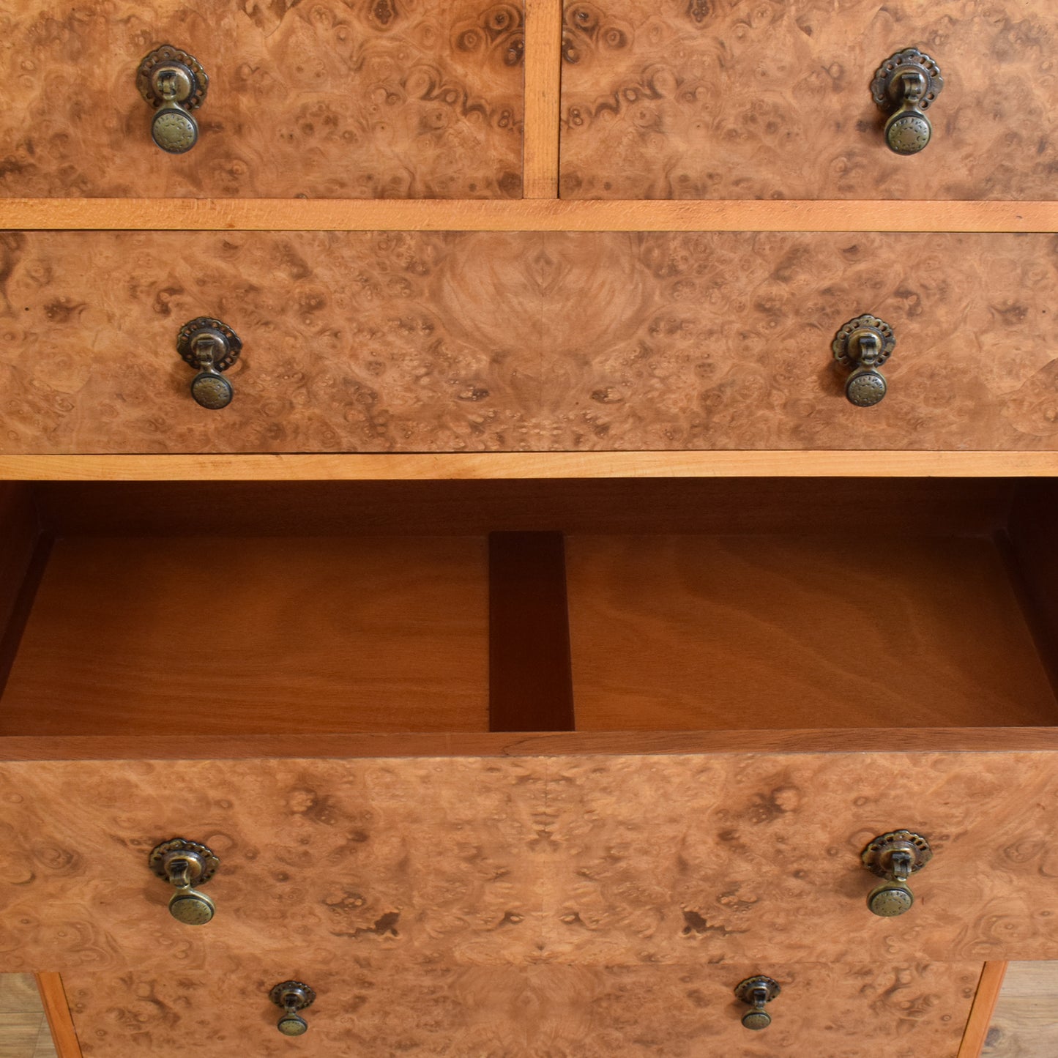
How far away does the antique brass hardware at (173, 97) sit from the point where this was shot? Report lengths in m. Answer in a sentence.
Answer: Measured from the camera, the antique brass hardware at (173, 97) is 1.000 m away.
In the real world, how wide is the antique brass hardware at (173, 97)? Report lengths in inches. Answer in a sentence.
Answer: The real-world width of the antique brass hardware at (173, 97) is close to 1.4 in.
